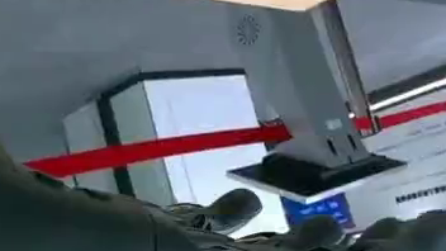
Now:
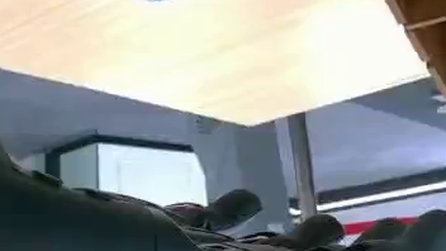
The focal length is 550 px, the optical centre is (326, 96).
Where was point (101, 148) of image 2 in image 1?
[149, 86]
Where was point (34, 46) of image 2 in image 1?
out of view
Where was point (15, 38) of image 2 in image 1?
out of view
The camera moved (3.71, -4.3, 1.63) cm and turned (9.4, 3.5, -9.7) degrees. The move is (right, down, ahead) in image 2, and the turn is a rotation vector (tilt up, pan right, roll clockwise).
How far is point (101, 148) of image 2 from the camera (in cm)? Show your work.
In image 1: (149, 86)
Lens distortion: small
Corrected for the turn = (149, 86) rotated by (-9.4, -3.5, 9.7) degrees = (107, 144)
Shift in x = 107 − 101 = 6 px, too small to triangulate
Depth ≈ 374.0 cm
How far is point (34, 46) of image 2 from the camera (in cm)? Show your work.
In image 1: out of view, so can't triangulate
Depth ≈ 45.4 cm
